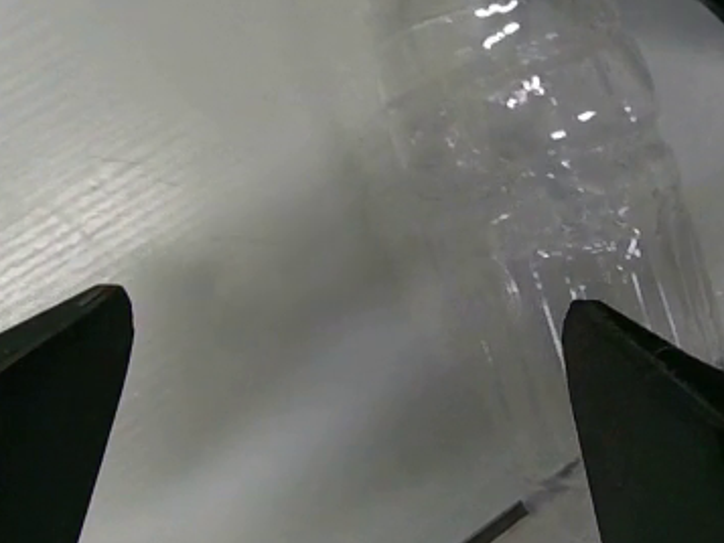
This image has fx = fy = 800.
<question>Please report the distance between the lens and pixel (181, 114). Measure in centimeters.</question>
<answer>~22.7 centimetres</answer>
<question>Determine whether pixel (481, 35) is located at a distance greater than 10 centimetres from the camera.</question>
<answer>yes</answer>
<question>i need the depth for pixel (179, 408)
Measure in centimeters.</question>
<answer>~23.2 centimetres</answer>
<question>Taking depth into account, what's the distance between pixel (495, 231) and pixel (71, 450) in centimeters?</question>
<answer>~14.7 centimetres</answer>
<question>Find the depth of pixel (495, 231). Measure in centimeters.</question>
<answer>~24.0 centimetres</answer>
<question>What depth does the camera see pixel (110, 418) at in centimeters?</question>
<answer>~14.4 centimetres</answer>
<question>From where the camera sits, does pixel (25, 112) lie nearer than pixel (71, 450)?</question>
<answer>no</answer>
